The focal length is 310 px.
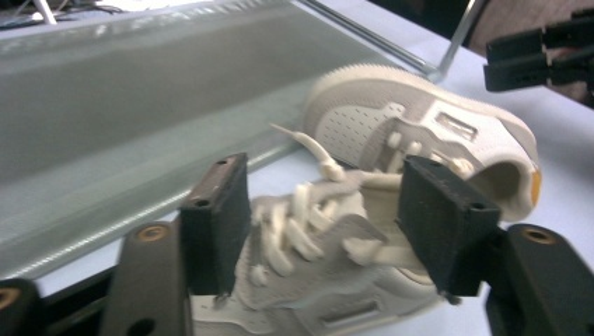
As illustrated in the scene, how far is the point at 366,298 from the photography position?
0.12 metres

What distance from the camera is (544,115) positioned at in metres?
0.32

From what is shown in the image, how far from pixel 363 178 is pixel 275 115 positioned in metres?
0.15

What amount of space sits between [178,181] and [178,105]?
0.09m

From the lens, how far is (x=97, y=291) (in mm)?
66

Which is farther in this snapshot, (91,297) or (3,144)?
(3,144)

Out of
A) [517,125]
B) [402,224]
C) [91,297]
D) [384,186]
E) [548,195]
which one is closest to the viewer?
[91,297]

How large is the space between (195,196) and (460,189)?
0.07 meters

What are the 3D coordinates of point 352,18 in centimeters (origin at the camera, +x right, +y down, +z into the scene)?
(7.8, -21.2, 43.0)

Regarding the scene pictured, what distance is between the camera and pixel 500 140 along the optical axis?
17.7 centimetres

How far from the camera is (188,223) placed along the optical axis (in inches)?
2.89

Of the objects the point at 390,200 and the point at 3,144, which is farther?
the point at 3,144

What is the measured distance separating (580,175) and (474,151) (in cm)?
16.6

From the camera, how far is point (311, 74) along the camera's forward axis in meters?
0.32

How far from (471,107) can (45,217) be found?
26.9 centimetres

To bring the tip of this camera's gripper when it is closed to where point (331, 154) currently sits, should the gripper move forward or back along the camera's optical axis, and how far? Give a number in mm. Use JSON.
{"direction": "forward", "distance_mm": 109}

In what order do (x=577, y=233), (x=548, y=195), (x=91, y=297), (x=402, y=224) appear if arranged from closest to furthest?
1. (x=91, y=297)
2. (x=402, y=224)
3. (x=577, y=233)
4. (x=548, y=195)

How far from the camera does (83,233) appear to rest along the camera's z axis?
17.3 centimetres

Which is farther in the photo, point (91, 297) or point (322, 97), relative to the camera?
point (322, 97)

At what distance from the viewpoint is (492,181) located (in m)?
0.20

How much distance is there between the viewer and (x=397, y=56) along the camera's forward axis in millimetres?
370

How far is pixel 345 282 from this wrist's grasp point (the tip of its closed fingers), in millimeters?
37

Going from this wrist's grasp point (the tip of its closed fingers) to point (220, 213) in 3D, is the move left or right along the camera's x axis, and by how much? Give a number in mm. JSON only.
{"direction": "left", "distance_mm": 29}

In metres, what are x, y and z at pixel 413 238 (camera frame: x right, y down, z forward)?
(0.036, 0.022, 0.093)

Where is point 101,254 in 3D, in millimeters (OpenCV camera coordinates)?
(-111, 49, 171)

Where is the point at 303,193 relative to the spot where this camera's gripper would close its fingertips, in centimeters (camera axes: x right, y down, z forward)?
(-0.7, 0.3, 1.3)

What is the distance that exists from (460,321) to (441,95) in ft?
0.44
